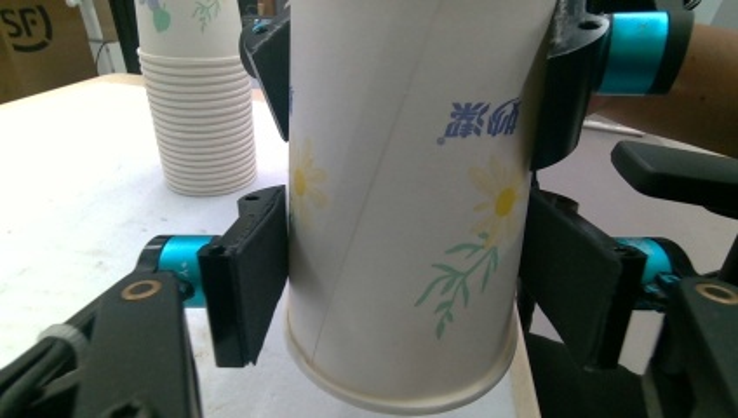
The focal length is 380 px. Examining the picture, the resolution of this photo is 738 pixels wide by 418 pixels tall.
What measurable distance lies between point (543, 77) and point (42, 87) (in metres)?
2.61

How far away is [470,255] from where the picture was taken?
7.7 cm

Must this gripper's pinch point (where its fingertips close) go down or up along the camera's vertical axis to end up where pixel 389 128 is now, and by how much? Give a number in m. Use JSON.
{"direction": "up", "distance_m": 0.022}

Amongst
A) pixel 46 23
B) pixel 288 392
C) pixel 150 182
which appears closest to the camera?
pixel 288 392

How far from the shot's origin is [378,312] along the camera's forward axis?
81mm

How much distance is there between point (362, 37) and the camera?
64 millimetres

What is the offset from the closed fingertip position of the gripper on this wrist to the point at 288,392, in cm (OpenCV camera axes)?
(-4.5, 7.2, 4.9)

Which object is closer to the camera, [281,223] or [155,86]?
[281,223]

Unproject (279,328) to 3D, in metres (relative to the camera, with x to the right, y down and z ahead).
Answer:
(-0.046, 0.061, 0.192)

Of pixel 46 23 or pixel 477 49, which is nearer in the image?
pixel 477 49

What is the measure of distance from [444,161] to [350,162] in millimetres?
18

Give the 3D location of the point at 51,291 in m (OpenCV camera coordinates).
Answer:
(-0.169, 0.044, 0.199)

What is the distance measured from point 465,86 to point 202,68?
0.742 ft

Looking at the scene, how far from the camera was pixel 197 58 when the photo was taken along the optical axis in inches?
9.41

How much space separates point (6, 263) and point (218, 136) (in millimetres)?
140

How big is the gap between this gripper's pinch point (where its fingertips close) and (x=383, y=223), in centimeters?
4.0

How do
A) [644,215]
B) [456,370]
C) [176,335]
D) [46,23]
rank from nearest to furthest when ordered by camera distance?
[176,335]
[456,370]
[644,215]
[46,23]

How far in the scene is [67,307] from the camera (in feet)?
0.63

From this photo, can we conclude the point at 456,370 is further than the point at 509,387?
No

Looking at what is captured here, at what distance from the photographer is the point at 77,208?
0.26 m

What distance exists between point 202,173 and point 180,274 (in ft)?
0.71

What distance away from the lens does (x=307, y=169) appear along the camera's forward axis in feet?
0.26

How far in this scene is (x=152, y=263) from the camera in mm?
80

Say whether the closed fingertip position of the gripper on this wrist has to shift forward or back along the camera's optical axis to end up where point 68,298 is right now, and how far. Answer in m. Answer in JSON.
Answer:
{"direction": "forward", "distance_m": 0.083}

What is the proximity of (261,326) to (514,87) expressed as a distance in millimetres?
71

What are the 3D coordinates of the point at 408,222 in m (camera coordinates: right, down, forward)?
(0.008, 0.003, 0.073)

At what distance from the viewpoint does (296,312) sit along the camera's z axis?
95 millimetres
